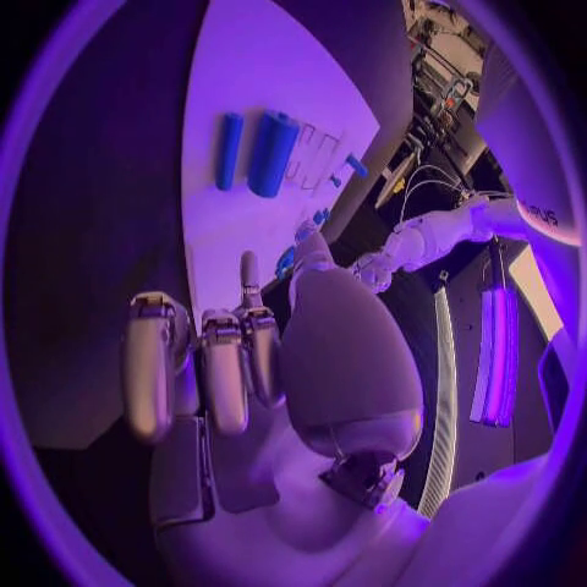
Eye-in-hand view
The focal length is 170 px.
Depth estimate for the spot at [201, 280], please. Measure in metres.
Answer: Approximately 0.202 metres.
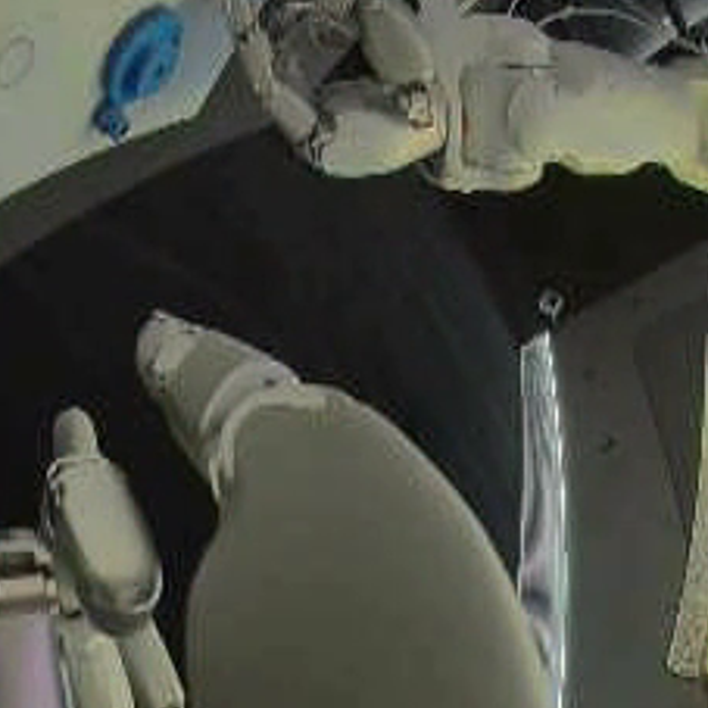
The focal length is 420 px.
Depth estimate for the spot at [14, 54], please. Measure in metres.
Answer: Approximately 0.140 metres.
